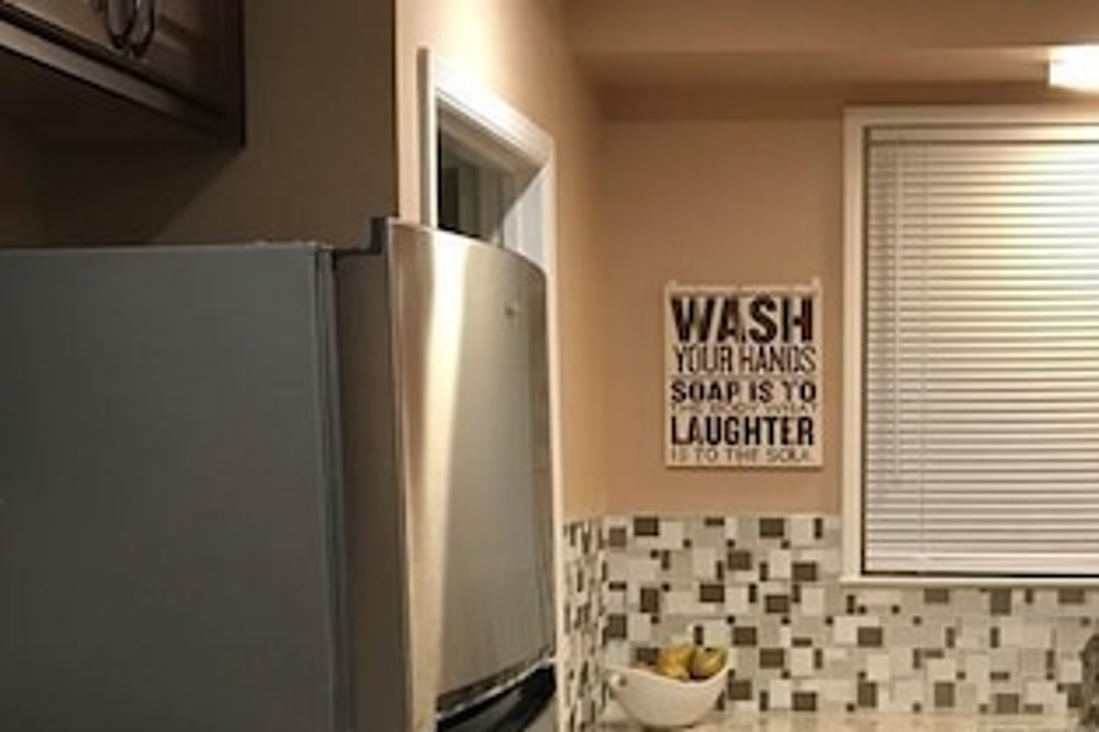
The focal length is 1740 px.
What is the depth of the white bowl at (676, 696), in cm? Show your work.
Edge pixels: (611, 681), (726, 685)
Real span ≈ 24.9 cm
Span in the image = √((726 − 611)² + (685 − 681)²) = 115 px
Depth = focal length × real span ÷ span in the image = 1740 × 24.9 ÷ 115 = 376.7 cm
